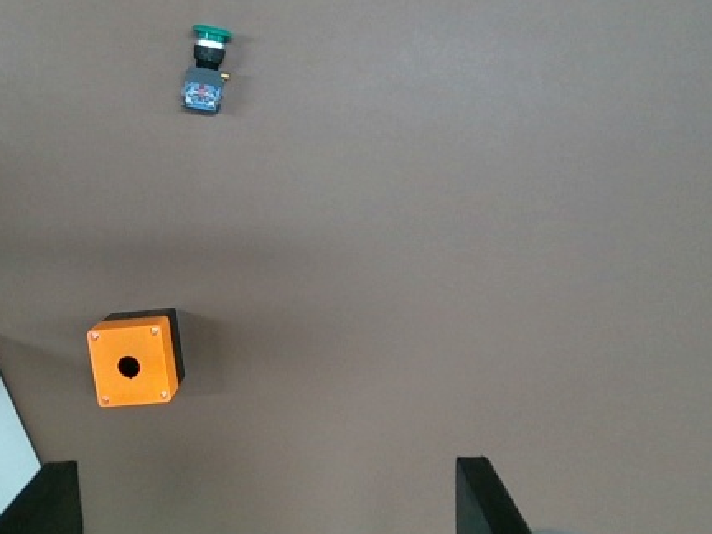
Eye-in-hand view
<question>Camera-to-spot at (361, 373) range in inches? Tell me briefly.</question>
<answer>I'd estimate 26.6 in.</answer>
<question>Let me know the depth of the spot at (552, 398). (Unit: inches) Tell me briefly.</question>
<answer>The spot at (552, 398) sits about 27.1 in away.</answer>
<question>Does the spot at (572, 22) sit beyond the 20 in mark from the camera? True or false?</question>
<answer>true</answer>
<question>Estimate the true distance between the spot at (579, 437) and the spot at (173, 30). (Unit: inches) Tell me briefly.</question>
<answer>Looks like 23.2 in.</answer>
